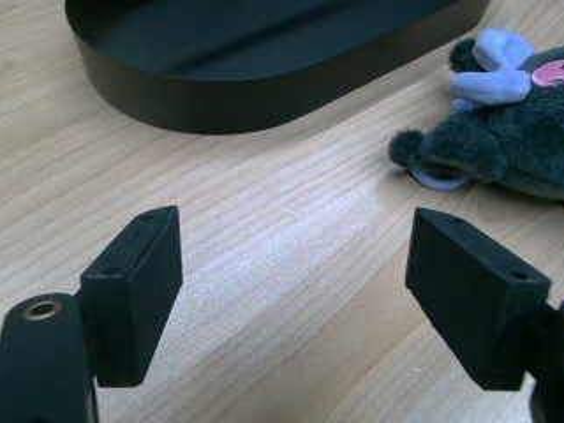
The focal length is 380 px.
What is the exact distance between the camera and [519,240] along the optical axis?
0.534 ft

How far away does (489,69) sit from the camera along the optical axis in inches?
6.74

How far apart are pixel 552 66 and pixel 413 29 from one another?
75 mm

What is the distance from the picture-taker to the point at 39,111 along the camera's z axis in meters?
0.180

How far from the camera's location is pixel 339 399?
12.0 centimetres

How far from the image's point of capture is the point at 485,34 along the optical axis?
0.568 feet

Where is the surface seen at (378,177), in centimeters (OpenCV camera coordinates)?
(4.3, -1.6, 17.6)

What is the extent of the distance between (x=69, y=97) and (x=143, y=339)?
16.4cm

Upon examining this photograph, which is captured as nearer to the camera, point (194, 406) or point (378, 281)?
point (194, 406)

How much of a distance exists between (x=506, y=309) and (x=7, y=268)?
153 millimetres

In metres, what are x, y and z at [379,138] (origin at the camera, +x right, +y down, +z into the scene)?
(0.048, -0.036, 0.191)

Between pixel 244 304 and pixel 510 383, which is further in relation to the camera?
pixel 244 304

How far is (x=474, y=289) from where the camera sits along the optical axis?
7.6 cm

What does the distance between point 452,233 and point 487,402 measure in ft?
0.241

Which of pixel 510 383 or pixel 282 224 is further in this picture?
pixel 282 224

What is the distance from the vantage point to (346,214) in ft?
0.532

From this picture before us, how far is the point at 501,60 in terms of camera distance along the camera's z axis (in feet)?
0.546
